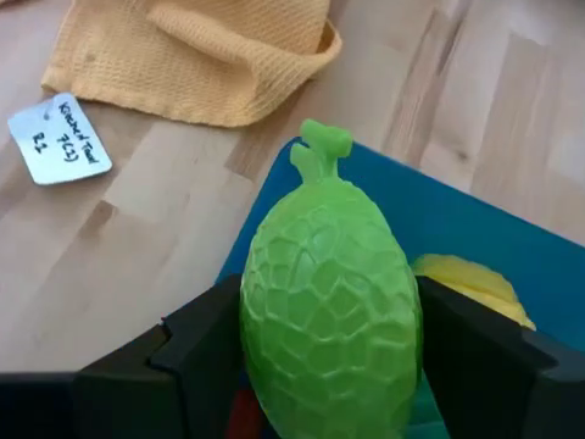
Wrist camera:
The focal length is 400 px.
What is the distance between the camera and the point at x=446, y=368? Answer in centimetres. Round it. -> 8 centimetres from the camera.
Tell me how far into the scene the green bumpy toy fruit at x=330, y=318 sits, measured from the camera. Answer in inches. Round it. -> Close to 3 inches.
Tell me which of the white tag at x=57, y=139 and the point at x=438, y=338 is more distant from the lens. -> Looks like the white tag at x=57, y=139.
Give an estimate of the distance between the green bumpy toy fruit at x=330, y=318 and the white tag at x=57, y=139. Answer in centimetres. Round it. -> approx 19 centimetres
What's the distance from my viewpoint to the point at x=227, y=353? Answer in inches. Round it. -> Around 3 inches.
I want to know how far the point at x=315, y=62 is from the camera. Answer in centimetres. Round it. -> Approximately 22 centimetres.
